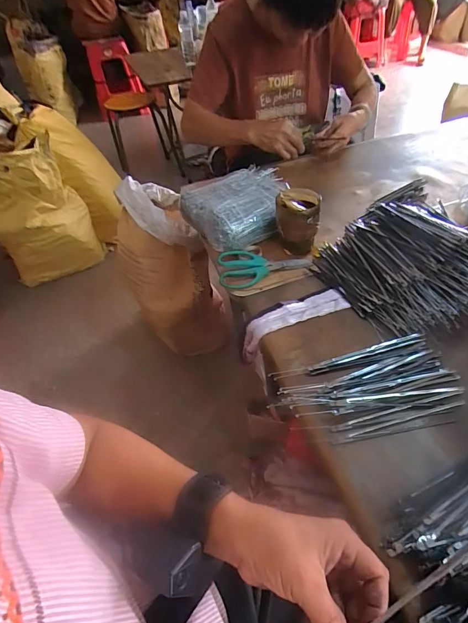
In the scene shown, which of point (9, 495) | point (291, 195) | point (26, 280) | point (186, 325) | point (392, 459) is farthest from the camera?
point (26, 280)

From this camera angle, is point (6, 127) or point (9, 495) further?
point (6, 127)

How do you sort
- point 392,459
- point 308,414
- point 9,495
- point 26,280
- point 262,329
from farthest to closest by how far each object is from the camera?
point 26,280
point 262,329
point 308,414
point 392,459
point 9,495

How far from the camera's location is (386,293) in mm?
577

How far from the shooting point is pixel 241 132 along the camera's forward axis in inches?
37.71

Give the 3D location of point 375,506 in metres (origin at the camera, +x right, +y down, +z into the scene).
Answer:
(0.166, 0.229, 0.385)

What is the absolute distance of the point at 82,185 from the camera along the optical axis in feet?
5.800

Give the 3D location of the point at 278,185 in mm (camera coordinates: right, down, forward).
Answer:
(106, -283, 828)

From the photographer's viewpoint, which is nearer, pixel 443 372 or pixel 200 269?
pixel 443 372

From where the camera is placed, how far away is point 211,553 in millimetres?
277

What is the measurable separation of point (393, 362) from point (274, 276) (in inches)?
11.50

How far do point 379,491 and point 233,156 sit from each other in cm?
111.3

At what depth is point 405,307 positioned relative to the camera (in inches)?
21.88

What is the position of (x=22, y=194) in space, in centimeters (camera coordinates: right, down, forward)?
(-80.3, -44.0, 150.5)

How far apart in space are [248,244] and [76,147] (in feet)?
4.328

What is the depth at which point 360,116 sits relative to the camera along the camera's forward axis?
40.92 inches

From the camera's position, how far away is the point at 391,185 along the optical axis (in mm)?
909

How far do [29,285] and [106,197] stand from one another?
0.571 metres

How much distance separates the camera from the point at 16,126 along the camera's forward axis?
160.4 cm

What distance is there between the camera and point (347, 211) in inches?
34.10

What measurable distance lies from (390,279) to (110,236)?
1665 mm

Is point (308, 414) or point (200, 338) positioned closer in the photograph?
point (308, 414)

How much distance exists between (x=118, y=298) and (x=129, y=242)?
26.50 inches
